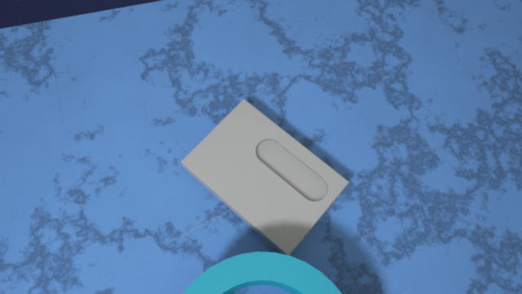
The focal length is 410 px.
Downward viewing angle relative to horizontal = 68°
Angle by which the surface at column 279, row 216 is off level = 0°
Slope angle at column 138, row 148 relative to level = 0°
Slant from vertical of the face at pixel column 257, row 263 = 90°
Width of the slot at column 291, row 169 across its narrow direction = 2 cm
